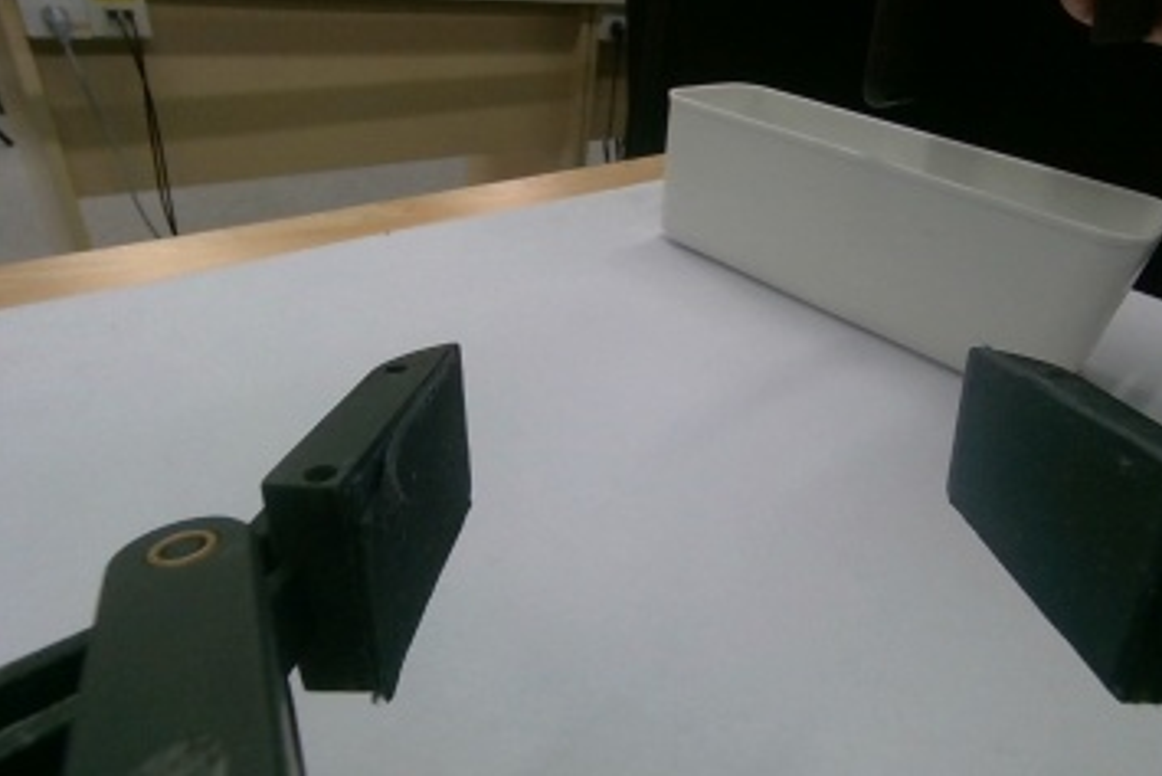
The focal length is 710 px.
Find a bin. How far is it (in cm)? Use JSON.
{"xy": [908, 237], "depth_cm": 36.7}
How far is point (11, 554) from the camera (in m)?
0.214
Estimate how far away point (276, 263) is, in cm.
39.3
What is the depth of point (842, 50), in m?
1.149
